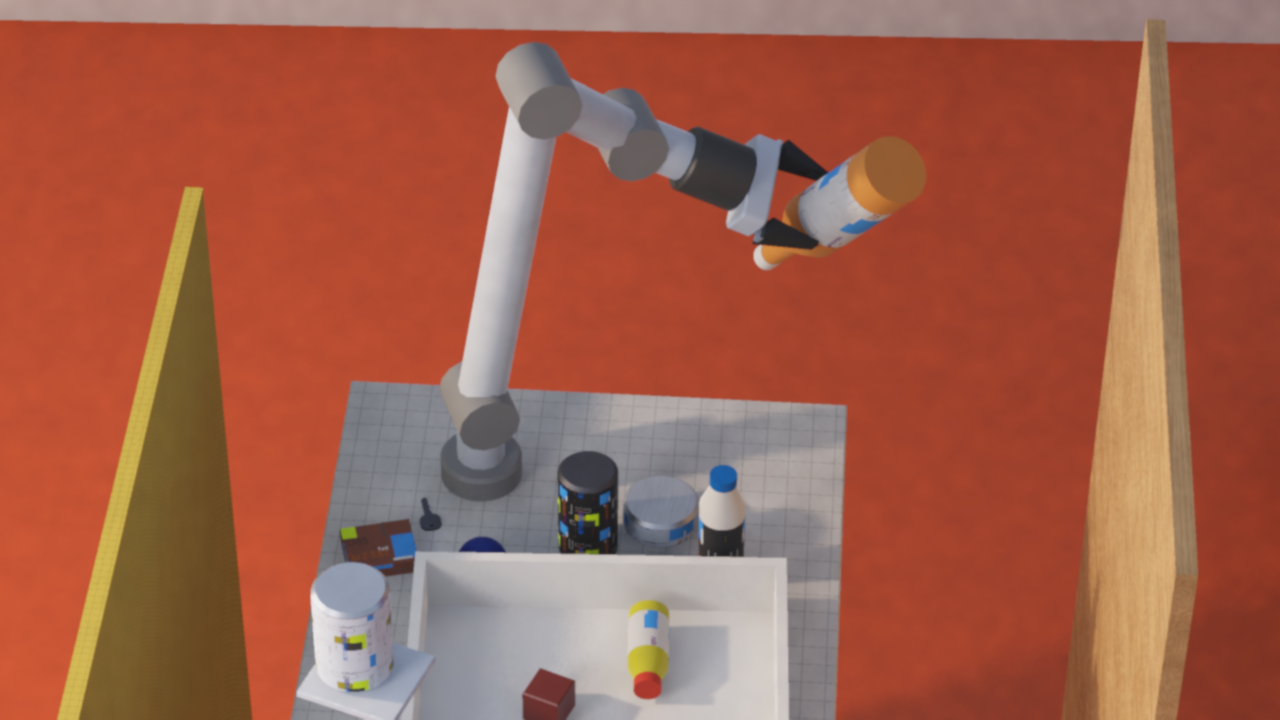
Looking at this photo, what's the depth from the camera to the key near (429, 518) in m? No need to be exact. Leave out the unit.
4.2

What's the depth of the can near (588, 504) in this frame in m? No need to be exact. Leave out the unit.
4.1

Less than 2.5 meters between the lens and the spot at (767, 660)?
no

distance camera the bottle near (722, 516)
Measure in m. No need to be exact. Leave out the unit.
4.1

